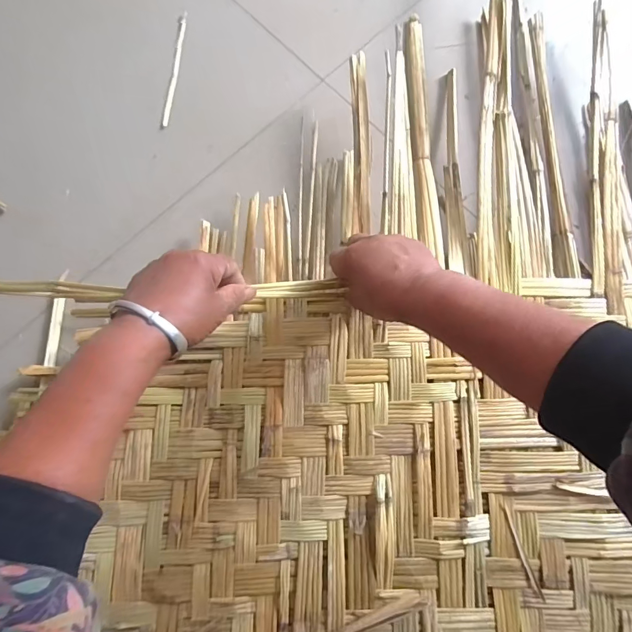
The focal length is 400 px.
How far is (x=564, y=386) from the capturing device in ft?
0.761

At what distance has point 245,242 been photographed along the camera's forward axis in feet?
1.553

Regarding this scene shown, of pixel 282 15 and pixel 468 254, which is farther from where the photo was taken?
pixel 282 15

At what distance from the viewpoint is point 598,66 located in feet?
1.592

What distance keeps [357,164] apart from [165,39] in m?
0.346

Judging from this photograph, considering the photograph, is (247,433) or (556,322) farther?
(247,433)

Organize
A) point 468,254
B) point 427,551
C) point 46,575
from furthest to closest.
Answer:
point 468,254
point 427,551
point 46,575

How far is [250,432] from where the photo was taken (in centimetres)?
43.0

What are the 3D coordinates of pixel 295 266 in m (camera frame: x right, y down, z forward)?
(-0.022, -0.055, 0.447)

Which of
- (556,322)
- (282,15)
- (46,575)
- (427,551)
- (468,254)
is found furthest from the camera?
(282,15)

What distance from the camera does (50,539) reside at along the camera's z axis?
0.711 feet

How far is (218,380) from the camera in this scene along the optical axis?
444 mm

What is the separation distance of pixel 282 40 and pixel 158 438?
54.2 cm

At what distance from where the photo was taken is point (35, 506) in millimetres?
220

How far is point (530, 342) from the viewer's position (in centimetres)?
24.2

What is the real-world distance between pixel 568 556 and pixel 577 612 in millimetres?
52

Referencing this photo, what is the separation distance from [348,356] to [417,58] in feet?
1.365

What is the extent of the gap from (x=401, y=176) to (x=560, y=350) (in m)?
0.288

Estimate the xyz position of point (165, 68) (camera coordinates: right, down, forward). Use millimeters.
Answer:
(-204, -336, 545)

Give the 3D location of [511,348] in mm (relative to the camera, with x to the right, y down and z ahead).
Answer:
(123, 20, 251)

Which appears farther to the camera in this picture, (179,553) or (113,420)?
(179,553)

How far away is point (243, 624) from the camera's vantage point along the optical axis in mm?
405

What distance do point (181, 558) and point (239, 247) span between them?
0.339 m
